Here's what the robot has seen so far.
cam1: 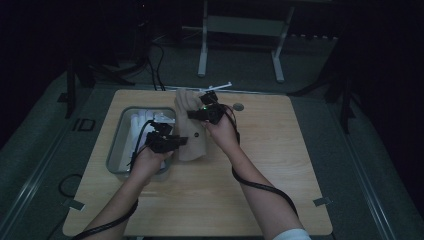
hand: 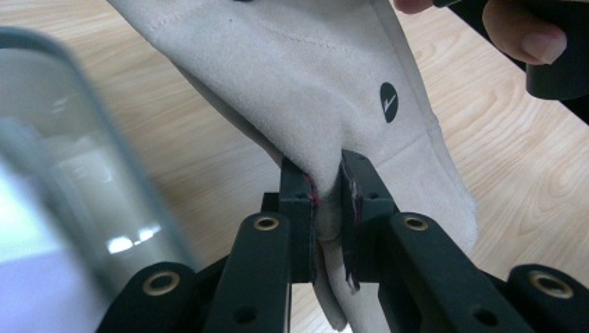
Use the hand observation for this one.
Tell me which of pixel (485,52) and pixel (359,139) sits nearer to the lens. pixel (359,139)
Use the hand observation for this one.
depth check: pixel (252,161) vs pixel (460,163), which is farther pixel (460,163)
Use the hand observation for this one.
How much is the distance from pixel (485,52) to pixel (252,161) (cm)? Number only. 39.0
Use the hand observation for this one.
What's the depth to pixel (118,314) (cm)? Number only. 5.0
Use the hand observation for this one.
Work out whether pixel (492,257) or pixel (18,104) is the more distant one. pixel (492,257)
